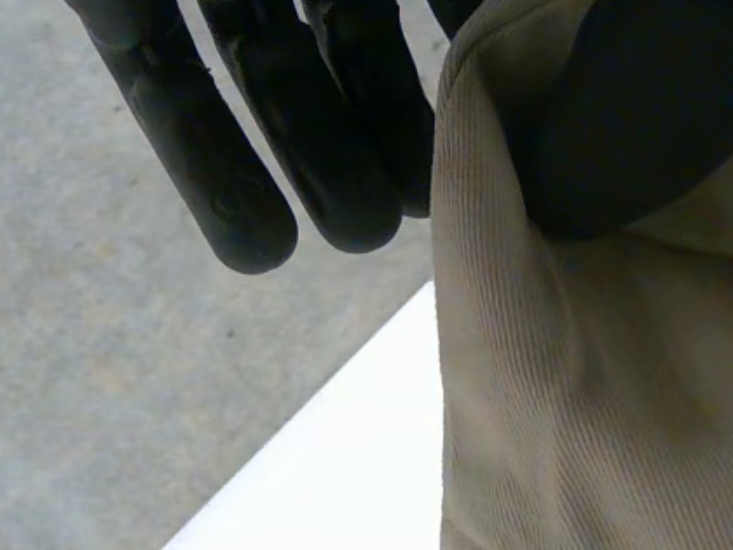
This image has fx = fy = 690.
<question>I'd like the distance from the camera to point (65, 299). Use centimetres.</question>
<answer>About 63.8 centimetres from the camera.</answer>
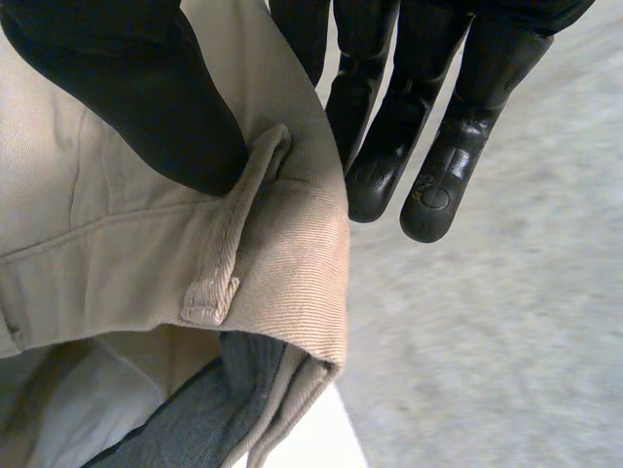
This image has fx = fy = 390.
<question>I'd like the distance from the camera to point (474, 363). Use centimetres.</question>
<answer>About 61.3 centimetres from the camera.</answer>
